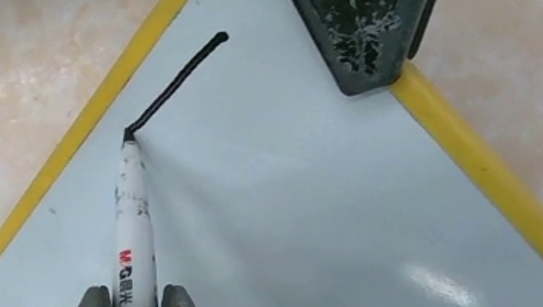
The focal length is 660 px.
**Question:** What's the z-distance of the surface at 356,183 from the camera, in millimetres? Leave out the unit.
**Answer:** 158

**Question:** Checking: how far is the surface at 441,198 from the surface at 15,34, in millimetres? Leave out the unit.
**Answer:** 296

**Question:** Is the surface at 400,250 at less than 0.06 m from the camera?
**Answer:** no

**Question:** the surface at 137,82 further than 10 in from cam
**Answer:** no

